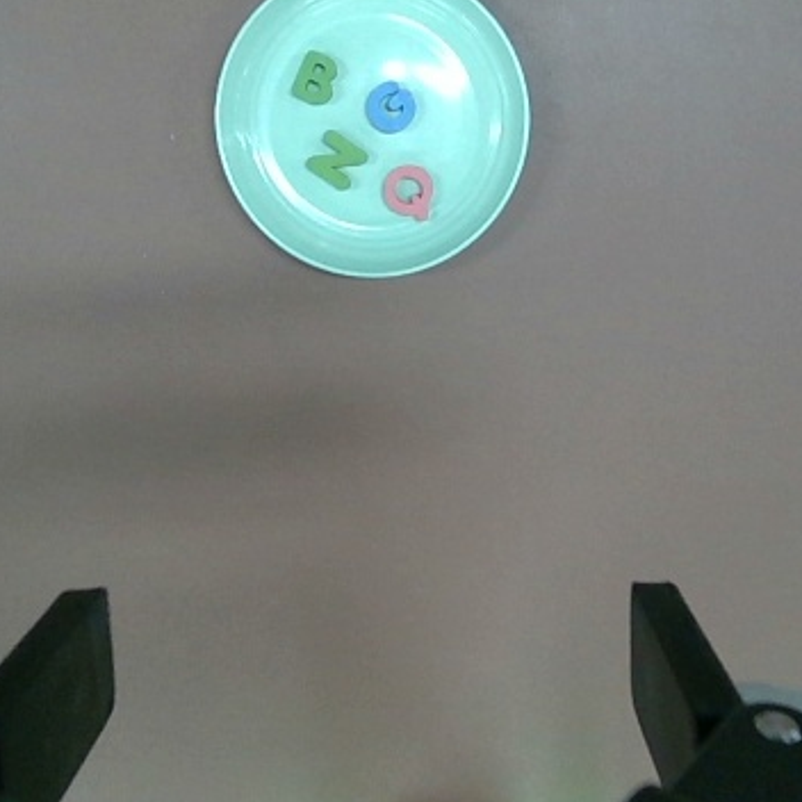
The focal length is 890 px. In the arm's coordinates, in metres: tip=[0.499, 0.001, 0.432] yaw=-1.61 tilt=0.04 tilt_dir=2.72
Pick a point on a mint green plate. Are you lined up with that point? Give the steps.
Mint green plate: at (370, 94)
Going straight down, the gripper lands at: (415, 274)
Error right in the picture: about -0.028 m
Error up in the picture: about 0.115 m
Picture right, in the arm's axes = (cos(yaw), sin(yaw)) = (cos(-1.61), sin(-1.61)) = (-0.039, -0.999)
Picture up, in the arm's axes = (-sin(yaw), cos(yaw)) = (0.999, -0.039)
Move = error right * picture right + error up * picture up = -0.028 * (-0.039, -0.999) + 0.115 * (0.999, -0.039) = (0.116, 0.023) m
Goal = tip + move = (0.499, 0.001) + (0.116, 0.023) = (0.615, 0.024) m
Distance to move = sqrt(0.116^2 + 0.023^2) = 0.118 m
Lined up (within 0.02 m)? 0.118 >= 0.02, so no
